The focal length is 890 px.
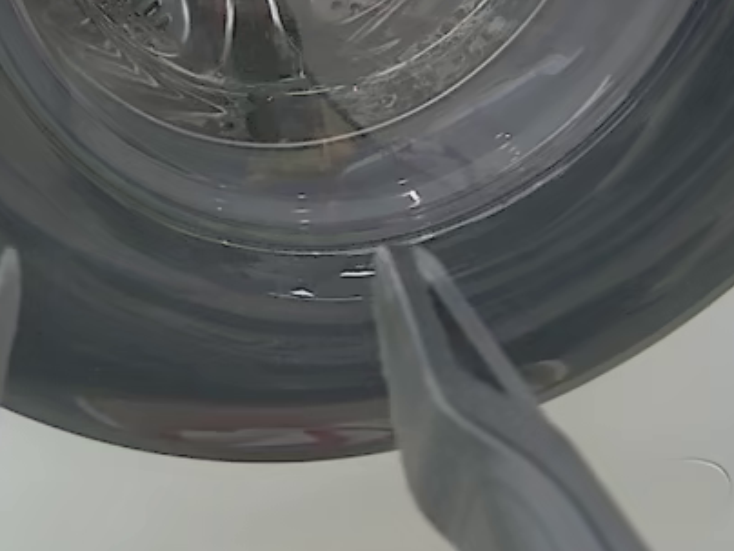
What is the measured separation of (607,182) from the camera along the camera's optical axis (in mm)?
436

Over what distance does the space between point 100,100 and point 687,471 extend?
43.1 centimetres

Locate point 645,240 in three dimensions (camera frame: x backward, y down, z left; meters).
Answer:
(-0.447, -0.017, -0.128)

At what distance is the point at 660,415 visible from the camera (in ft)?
1.79

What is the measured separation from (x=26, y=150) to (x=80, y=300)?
7.0 centimetres

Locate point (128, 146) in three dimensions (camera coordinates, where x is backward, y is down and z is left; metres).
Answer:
(-0.364, -0.055, 0.100)

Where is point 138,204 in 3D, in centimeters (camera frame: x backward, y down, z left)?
(-36.8, -3.0, 9.6)

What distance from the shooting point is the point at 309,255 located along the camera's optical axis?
39.9 centimetres

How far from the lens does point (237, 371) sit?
0.40 meters

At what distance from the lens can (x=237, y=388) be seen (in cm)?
40.6

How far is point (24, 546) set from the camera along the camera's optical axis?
0.46 metres

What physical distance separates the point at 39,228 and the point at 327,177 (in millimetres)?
133

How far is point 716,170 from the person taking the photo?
43.7cm

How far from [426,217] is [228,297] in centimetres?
9.9

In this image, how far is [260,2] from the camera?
1.248 feet

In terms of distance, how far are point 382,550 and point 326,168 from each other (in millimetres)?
255

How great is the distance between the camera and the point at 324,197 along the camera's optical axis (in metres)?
0.41

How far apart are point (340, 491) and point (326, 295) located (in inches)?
5.77
